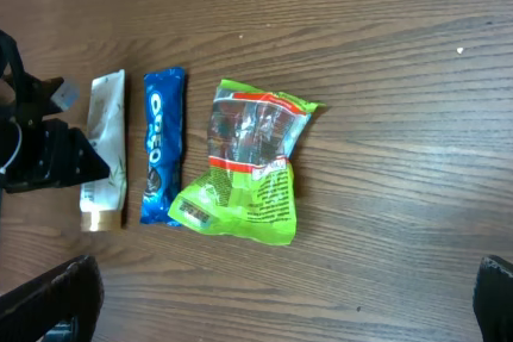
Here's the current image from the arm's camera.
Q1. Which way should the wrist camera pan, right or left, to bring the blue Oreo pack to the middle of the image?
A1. left

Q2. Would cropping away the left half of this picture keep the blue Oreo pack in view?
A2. no

